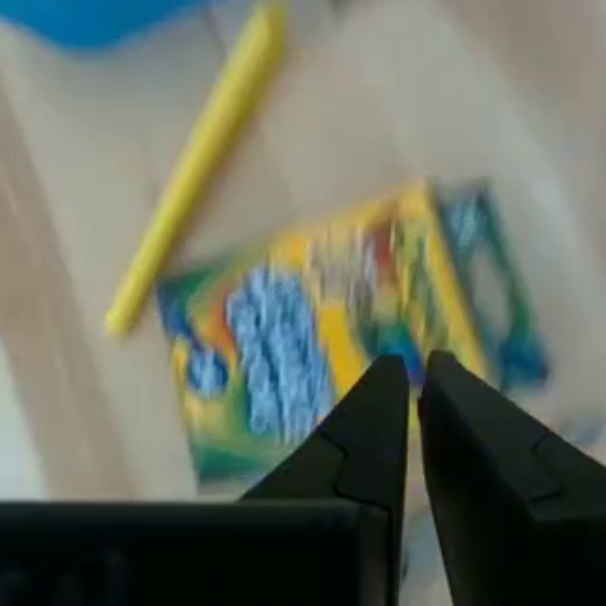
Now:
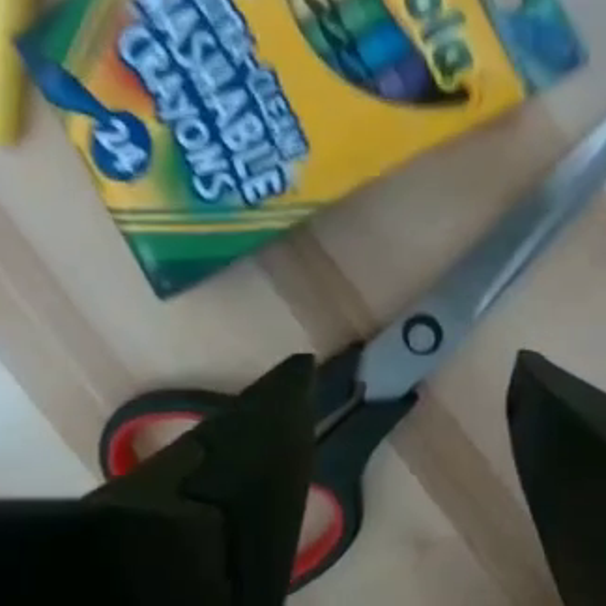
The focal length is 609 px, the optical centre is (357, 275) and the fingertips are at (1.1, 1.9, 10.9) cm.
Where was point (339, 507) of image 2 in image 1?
out of view
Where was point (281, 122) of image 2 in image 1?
[322, 396]
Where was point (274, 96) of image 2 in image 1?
[322, 376]
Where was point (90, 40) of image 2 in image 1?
[208, 298]
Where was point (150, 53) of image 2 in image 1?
[245, 323]
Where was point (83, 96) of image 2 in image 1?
[190, 333]
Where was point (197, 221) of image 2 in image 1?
[243, 446]
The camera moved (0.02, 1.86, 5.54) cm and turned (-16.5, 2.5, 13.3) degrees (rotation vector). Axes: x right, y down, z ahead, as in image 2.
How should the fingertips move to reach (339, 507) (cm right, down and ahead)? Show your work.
Match in image 1: out of view, so can't triangulate
Depth by eye ≈ 18.4 cm
Right of the camera = (x − centre x) × depth ÷ focal length = (339 − 357) × 18.4 ÷ 609 = -0.5 cm
Down from the camera = (y − centre y) × depth ÷ focal length = (507 − 275) × 18.4 ÷ 609 = 7.0 cm
Offset = (right, down, depth) − fingertips = (-0.5, 7.0, 18.4) − (1.1, 1.9, 10.9) = (-1.6, 5.1, 7.5) cm
Between the fingers? no
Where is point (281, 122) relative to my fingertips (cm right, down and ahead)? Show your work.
Match in image 1: (322, 396)
Lens distortion: small
Without the rotation = (322, 396) rotated by (16.5, -2.5, -13.3) degrees = (304, 228)
Shift in y = 228 − 122 = 106 px
Pixels from centre = 228 − 275 = -47 px
Depth = (focal length × move down − pixels from centre × move ahead) ÷ shift = (609 × 1.86 − (-47) × 5.54) ÷ 106 = (1132.74 − (-260.38)) ÷ 106 = 1393.12 ÷ 106 = 13.1 cm
Right of the camera = (x − centre x) × depth ÷ focal length = (281 − 357) × 13.1 ÷ 609 = -1.6 cm
Down from the camera = (y − centre y) × depth ÷ focal length = (122 − 275) × 13.1 ÷ 609 = -3.3 cm
Offset = (right, down, depth) − fingertips = (-1.6, -3.3, 13.1) − (1.1, 1.9, 10.9) = (-2.7, -5.2, 2.2) cm
Between the fingers? no
